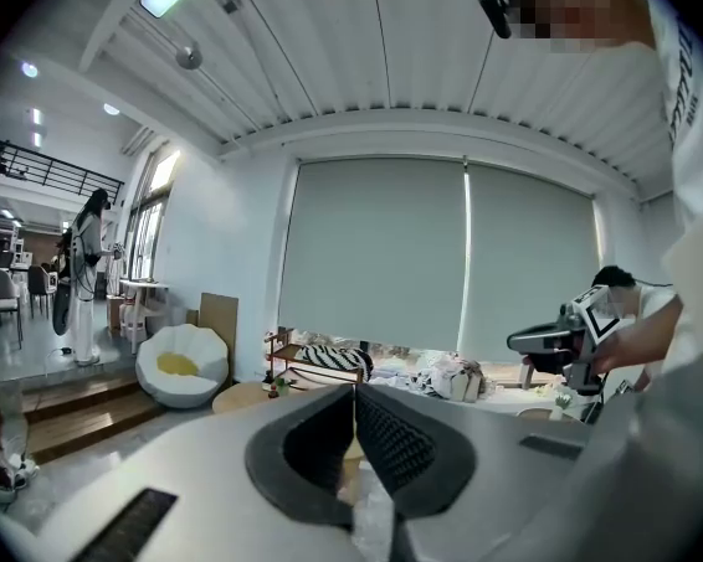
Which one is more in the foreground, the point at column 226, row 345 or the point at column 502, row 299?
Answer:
point at column 502, row 299
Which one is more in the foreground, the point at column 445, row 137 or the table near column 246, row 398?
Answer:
table near column 246, row 398
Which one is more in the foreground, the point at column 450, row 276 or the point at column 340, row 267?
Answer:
point at column 450, row 276
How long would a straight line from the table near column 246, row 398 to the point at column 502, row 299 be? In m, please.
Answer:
2.12
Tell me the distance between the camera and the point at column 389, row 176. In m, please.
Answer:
1.71
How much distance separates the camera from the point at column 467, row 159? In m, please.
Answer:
1.51
